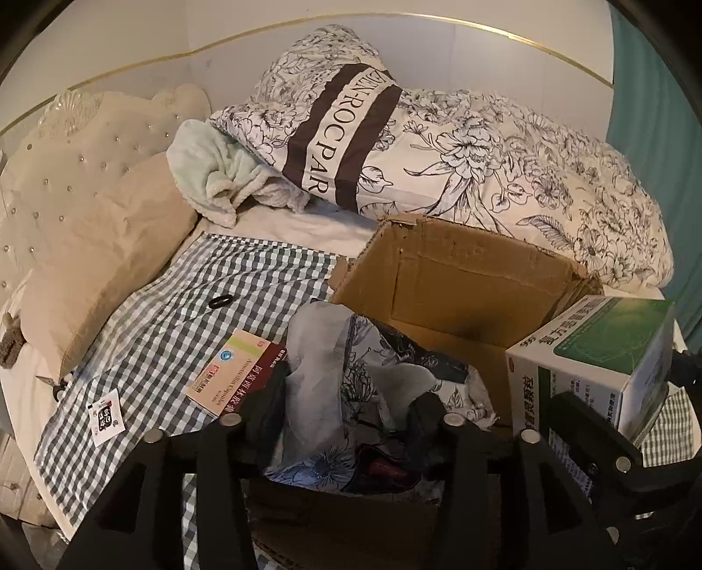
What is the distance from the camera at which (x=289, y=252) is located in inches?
16.63

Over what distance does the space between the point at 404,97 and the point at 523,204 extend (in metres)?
0.28

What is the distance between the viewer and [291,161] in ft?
1.32

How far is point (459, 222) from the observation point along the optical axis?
0.37 m

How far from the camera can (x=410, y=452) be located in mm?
82

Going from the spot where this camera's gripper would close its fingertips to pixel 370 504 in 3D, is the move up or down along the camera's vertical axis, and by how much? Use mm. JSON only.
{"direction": "down", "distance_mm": 141}

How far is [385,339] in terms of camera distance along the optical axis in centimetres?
11.4

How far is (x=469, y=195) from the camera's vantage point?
359mm

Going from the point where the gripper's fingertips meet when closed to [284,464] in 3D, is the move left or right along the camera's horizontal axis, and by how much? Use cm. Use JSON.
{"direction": "left", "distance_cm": 2.0}

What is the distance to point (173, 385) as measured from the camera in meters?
0.27

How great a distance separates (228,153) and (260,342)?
446mm

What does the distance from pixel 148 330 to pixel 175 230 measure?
0.23 metres

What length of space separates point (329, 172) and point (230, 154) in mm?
274

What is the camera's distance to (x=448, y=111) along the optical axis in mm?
425

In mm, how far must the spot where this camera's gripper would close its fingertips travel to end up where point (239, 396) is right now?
162

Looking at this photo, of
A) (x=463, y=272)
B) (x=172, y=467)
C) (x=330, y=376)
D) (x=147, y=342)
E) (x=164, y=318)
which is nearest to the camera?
(x=172, y=467)

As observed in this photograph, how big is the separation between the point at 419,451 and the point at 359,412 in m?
0.03

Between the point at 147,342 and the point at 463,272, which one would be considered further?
the point at 147,342

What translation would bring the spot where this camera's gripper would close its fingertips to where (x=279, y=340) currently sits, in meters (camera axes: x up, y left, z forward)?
(-0.012, 0.073, 0.190)

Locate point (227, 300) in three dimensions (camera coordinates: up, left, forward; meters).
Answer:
(0.002, 0.160, 0.360)

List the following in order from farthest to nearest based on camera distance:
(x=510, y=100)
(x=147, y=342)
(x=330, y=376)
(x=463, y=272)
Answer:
1. (x=510, y=100)
2. (x=147, y=342)
3. (x=463, y=272)
4. (x=330, y=376)

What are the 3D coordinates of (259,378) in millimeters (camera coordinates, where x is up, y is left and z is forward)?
(-79, 83, 262)

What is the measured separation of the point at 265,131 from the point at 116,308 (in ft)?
1.27

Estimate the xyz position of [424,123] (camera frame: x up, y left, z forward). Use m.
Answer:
(0.286, -0.136, 0.354)

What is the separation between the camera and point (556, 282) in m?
0.20

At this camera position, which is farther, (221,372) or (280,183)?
(280,183)
